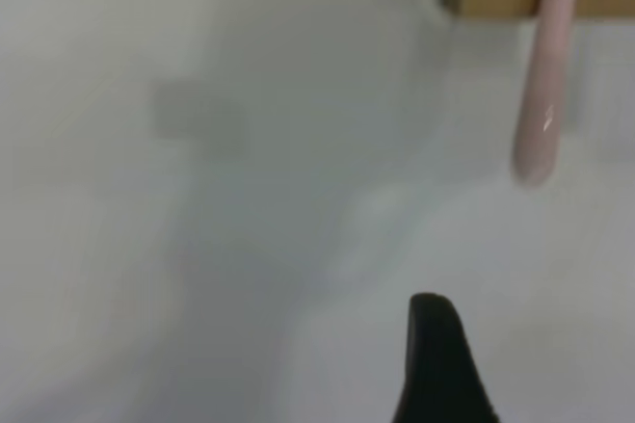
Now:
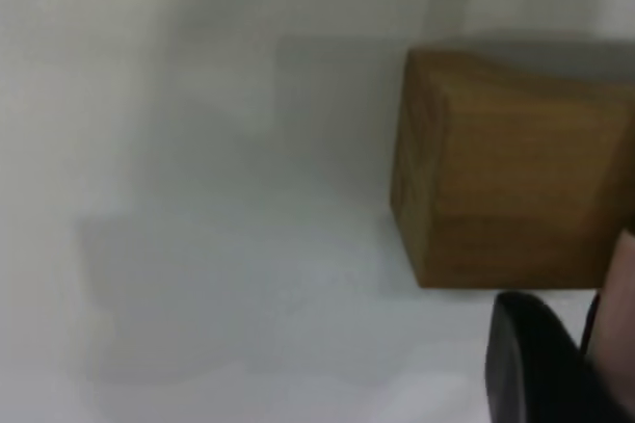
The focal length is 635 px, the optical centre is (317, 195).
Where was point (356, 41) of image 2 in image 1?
out of view
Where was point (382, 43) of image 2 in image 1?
out of view
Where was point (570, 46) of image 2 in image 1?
out of view
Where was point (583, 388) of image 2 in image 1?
on the gripper
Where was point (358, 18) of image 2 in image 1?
out of view
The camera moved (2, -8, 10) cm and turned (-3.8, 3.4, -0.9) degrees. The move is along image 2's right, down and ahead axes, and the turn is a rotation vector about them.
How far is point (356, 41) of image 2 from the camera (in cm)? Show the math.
In image 1: out of view, so can't triangulate
Depth by eye ≈ 12.4 cm
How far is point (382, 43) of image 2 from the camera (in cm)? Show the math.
In image 1: out of view, so can't triangulate
Depth by eye ≈ 12.3 cm
